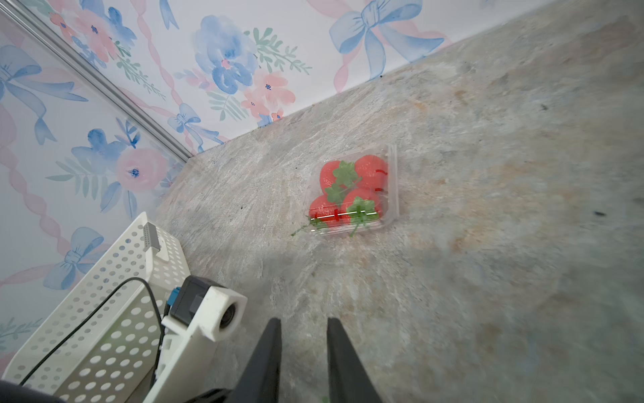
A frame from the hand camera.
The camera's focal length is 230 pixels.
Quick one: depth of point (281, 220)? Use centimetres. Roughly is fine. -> 32 cm
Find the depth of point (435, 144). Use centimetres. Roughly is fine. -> 25 cm
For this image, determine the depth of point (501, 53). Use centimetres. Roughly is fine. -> 27 cm
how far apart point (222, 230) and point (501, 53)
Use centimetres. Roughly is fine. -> 45 cm
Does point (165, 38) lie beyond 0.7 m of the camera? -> no
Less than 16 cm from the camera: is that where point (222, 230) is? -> no
